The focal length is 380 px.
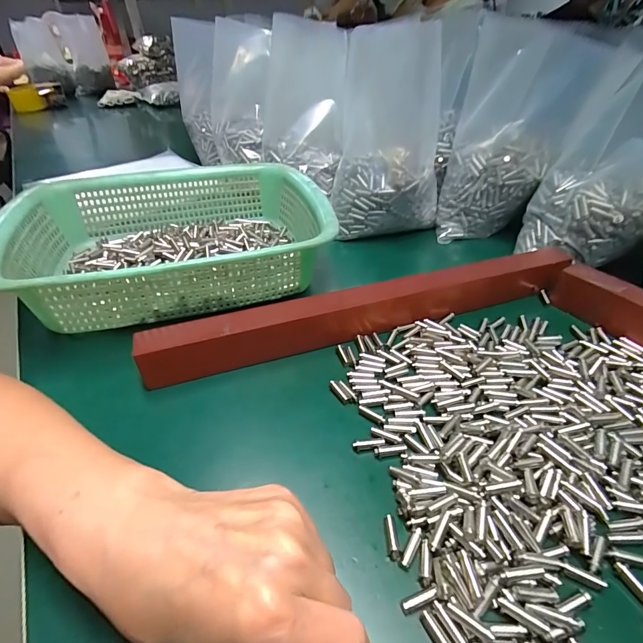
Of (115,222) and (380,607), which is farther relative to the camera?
(115,222)

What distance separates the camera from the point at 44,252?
1.256ft

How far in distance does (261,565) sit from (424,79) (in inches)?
18.10

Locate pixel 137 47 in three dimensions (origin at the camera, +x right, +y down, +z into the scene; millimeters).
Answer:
(-611, -910, 1261)

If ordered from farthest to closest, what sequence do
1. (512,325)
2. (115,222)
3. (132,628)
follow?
(115,222) > (512,325) > (132,628)

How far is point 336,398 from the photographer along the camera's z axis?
28.4 cm

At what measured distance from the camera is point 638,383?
0.923 feet

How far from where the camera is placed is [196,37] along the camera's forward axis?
60.2 centimetres

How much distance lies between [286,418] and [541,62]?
408mm

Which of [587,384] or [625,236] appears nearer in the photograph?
[587,384]

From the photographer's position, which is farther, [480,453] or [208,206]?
[208,206]

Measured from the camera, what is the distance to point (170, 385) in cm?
29.3

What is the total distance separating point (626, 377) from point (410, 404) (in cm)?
16.6

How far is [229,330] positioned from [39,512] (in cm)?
15.2

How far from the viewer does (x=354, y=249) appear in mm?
507

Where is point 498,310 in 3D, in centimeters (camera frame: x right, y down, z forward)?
(16.8, -1.0, 36.1)

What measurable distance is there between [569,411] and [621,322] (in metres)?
0.124

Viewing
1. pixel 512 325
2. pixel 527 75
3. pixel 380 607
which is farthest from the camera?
pixel 527 75

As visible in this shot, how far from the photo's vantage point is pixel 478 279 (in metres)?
0.346

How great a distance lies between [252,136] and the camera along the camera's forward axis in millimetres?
579

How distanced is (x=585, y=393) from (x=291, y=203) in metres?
0.356

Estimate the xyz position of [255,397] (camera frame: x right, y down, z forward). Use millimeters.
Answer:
(-50, 58, 291)

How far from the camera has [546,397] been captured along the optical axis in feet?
0.904
